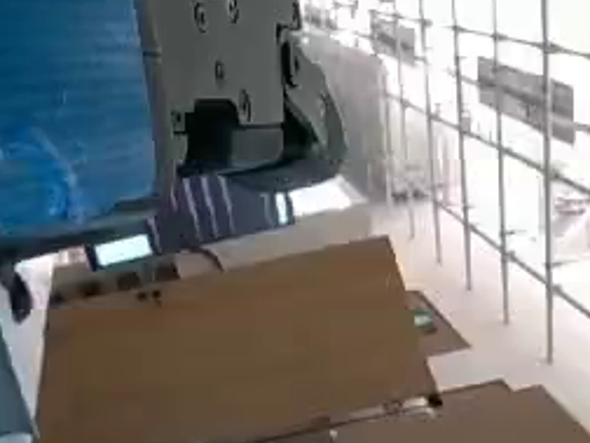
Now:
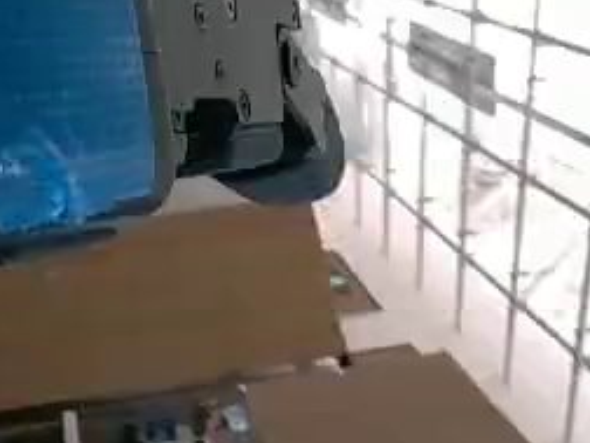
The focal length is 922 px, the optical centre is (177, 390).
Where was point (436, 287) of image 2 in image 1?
[525, 320]
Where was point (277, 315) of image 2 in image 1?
[363, 358]
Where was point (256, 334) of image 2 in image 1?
[343, 378]
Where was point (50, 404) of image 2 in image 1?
out of view
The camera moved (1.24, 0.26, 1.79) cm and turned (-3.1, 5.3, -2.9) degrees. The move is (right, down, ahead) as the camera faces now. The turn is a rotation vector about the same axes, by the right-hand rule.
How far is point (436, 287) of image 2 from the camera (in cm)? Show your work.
Match in image 1: (525, 320)
Lens distortion: small
Without the rotation = (525, 320) rotated by (3.1, -5.3, 2.9) degrees = (436, 288)
Parallax in y = 288 - 287 = 1 px, too small to triangulate
Depth ≈ 449.5 cm
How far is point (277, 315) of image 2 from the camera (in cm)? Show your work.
Match in image 1: (363, 358)
Lens distortion: small
Without the rotation = (363, 358) rotated by (3.1, -5.3, 2.9) degrees = (279, 316)
Parallax in x = 279 - 277 = 2 px, too small to triangulate
Depth ≈ 354.3 cm
